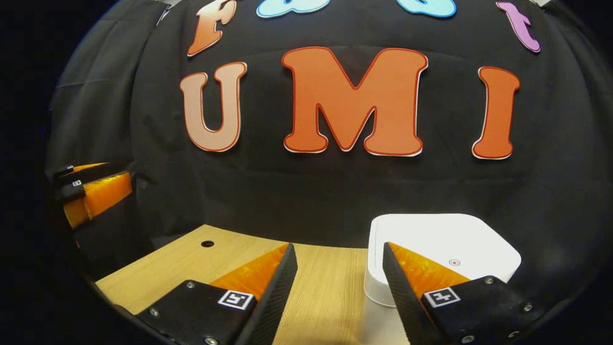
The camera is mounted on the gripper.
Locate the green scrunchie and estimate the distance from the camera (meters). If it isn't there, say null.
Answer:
null
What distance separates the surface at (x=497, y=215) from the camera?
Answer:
0.416 m
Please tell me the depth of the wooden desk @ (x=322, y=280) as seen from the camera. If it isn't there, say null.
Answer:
0.457 m
